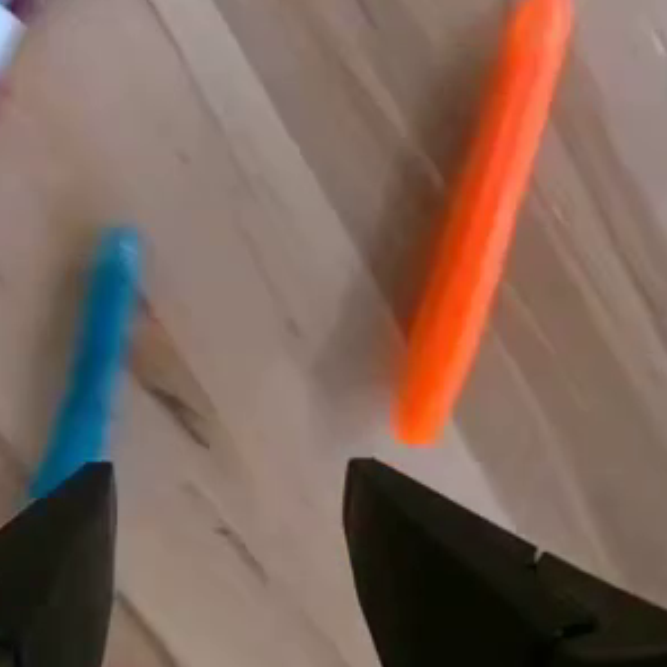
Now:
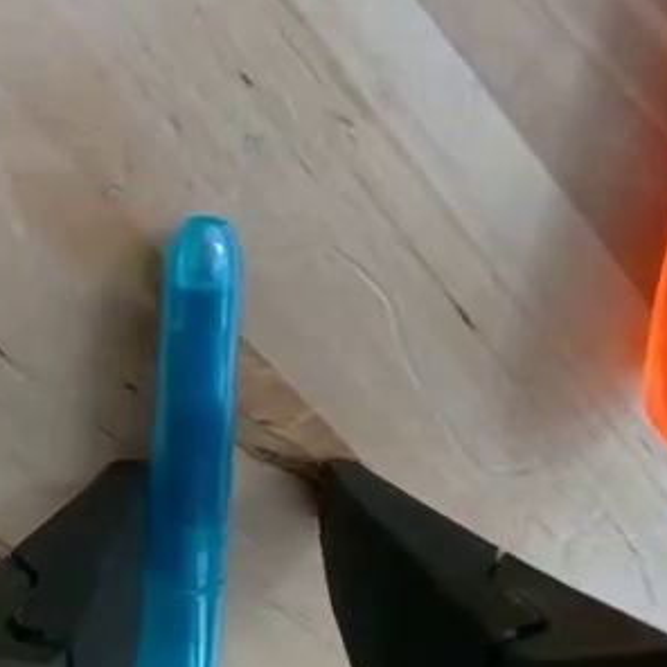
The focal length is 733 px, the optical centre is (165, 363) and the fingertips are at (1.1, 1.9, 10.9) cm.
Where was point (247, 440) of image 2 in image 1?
[145, 378]
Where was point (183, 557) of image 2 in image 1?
[80, 429]
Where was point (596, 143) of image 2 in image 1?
[387, 240]
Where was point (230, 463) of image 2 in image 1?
[118, 381]
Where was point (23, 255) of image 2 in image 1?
[28, 228]
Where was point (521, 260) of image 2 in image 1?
[333, 300]
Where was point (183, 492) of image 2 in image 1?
[85, 392]
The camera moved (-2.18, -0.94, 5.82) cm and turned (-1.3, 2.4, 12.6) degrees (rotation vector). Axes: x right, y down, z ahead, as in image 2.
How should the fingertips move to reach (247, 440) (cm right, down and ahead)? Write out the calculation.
Match in image 1: (145, 378)
Lens distortion: small
Without the rotation = (145, 378) rotated by (1.3, -2.4, -12.6) degrees = (116, 369)
Shift in x = 116 − 247 = -131 px
Pixels from centre = 116 − 165 = -49 px
Depth = (focal length × move right − pixels from centre × move ahead) / shift = (733 × (-2.18) − (-49) × 5.82) / (-131) = (-1597.94 − (-285.18)) / (-131) = -1312.76 / (-131) = 10.0 cm
Right of the camera = (x − centre x) × depth / focal length = (247 − 165) × 10.0 / 733 = 1.1 cm
Down from the camera = (y − centre y) × depth / focal length = (440 − 363) × 10.0 / 733 = 1.1 cm
From the fingertips = (right, down, depth) − fingertips = (1.1, 1.1, 10.0) − (1.1, 1.9, 10.9) = (0.0, -0.8, -0.9) cm
Between the fingers? maybe
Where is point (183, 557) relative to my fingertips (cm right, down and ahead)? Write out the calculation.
Match in image 1: (80, 429)
Lens distortion: small
Without the rotation = (80, 429) rotated by (1.3, -2.4, -12.6) degrees = (64, 433)
Shift in y = 433 − 557 = -124 px
Pixels from centre = 433 − 363 = 70 px
Depth = (focal length × move down − pixels from centre × move ahead) / shift = (733 × (-0.94) − 70 × 5.82) / (-124) = (-689.02 − 407.4) / (-124) = -1096.42 / (-124) = 8.8 cm
Right of the camera = (x − centre x) × depth / focal length = (183 − 165) × 8.8 / 733 = 0.2 cm
Down from the camera = (y − centre y) × depth / focal length = (557 − 363) × 8.8 / 733 = 2.3 cm
From the fingertips = (right, down, depth) − fingertips = (0.2, 2.3, 8.8) − (1.1, 1.9, 10.9) = (-0.9, 0.4, -2.1) cm
Between the fingers? yes
